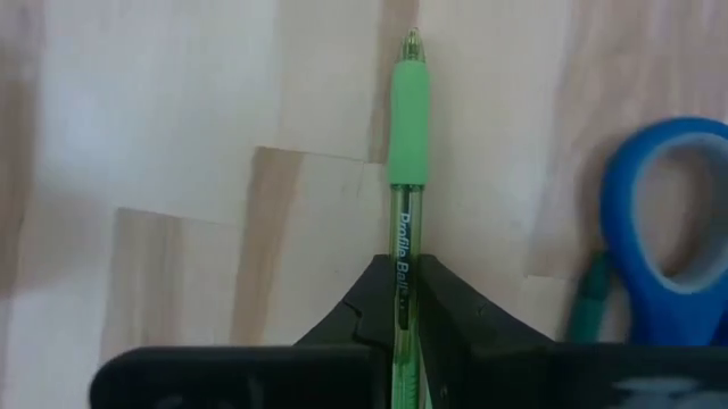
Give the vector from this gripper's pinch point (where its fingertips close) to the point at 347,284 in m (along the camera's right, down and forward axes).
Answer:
(-0.016, 0.005, 0.004)

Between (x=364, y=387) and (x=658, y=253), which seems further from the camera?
(x=658, y=253)

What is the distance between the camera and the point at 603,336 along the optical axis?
0.104 meters

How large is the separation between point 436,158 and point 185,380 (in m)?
0.087

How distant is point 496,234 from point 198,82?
4.01 inches

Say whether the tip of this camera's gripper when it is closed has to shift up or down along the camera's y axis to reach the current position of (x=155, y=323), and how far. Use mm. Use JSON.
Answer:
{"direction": "down", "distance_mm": 20}

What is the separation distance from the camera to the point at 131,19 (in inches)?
4.59

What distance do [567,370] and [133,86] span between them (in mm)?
136

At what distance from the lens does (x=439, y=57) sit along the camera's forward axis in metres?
0.107

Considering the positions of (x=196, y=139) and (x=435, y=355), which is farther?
(x=196, y=139)

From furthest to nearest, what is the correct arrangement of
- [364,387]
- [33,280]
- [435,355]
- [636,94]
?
[33,280]
[636,94]
[435,355]
[364,387]

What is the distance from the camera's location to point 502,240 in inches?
4.20

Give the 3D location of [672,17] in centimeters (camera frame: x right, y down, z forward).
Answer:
(8.3, -5.1, 10.0)

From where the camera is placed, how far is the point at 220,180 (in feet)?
0.380

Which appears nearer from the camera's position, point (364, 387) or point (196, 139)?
point (364, 387)

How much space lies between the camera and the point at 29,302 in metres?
0.125

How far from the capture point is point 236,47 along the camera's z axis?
113mm

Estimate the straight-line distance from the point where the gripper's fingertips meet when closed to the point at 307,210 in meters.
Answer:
0.033

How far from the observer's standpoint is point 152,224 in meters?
0.119

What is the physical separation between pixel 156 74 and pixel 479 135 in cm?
10.2

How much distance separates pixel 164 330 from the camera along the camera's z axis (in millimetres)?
120

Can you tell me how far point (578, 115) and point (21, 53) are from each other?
17.6 cm

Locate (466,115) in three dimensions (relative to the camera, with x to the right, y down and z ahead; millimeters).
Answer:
(29, -26, 106)

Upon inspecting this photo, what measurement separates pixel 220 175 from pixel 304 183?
2.7 cm

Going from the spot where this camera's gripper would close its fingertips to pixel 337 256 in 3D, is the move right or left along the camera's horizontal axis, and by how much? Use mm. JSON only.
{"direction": "left", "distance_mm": 19}

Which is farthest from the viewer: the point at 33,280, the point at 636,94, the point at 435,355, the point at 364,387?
the point at 33,280

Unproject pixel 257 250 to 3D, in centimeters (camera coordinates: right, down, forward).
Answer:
(-3.4, 1.4, 11.5)
